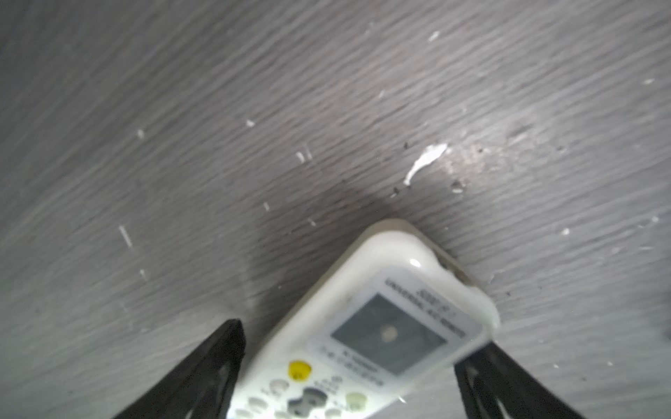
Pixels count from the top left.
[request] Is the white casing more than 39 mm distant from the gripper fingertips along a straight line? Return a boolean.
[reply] true
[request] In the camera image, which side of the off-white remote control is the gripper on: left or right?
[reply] left
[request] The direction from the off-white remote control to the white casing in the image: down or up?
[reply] up
